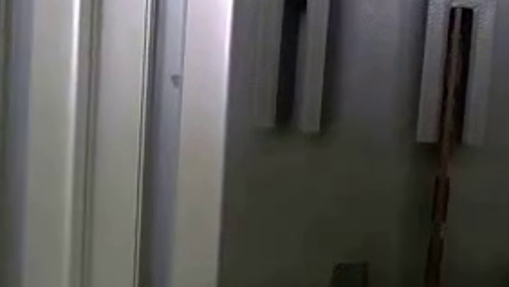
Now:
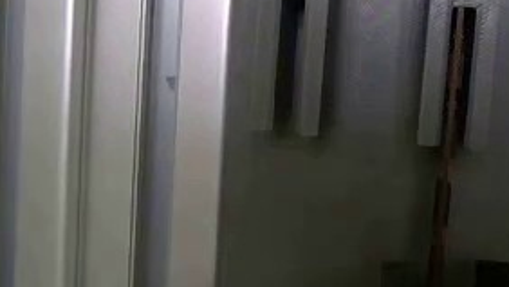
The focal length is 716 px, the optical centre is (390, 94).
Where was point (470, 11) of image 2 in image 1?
[467, 11]
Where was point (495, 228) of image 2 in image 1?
[492, 223]
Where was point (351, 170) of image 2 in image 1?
[351, 167]
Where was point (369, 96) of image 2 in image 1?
[369, 94]
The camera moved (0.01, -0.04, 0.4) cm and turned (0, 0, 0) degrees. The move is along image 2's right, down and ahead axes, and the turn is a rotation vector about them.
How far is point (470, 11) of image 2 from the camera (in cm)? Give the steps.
Same point in image 1: (467, 11)
Lens distortion: small
Corrected for the turn = (467, 11) rotated by (0, 0, 0) degrees = (467, 11)
Disparity in x = 467 − 470 = -3 px, too small to triangulate
Depth ≈ 16.2 cm
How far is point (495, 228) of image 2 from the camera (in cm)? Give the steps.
Same point in image 1: (492, 223)
Lens distortion: small
Corrected for the turn = (492, 223) rotated by (0, 0, 0) degrees = (492, 223)
Disparity in y = 223 − 228 = -5 px, too small to triangulate
Depth ≈ 17.3 cm
